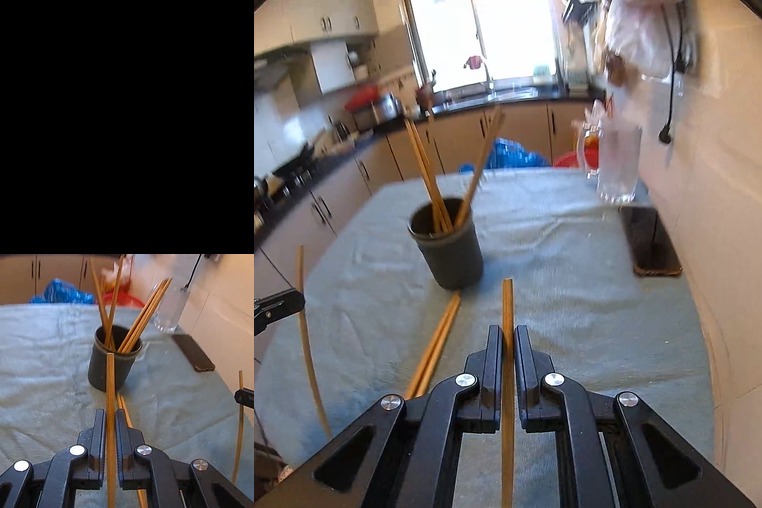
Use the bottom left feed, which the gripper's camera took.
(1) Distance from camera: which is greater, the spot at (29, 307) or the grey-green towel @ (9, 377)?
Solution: spot at (29, 307)
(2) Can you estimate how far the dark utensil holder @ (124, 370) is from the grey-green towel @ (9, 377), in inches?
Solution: 8.6
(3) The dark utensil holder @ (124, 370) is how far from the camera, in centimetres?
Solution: 30.6
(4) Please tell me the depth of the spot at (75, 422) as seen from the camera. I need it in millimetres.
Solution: 279
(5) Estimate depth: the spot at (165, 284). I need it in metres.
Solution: 0.278
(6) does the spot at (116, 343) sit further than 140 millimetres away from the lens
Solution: yep
